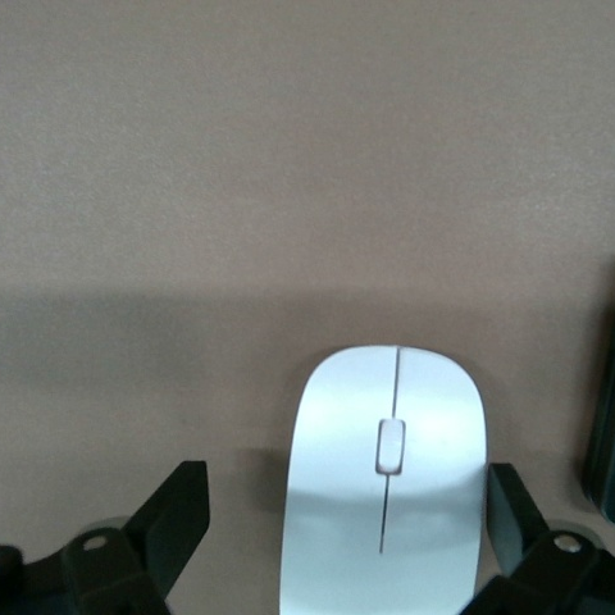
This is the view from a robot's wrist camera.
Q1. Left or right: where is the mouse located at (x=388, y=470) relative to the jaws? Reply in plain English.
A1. The mouse located at (x=388, y=470) is positioned to the gripper's right.

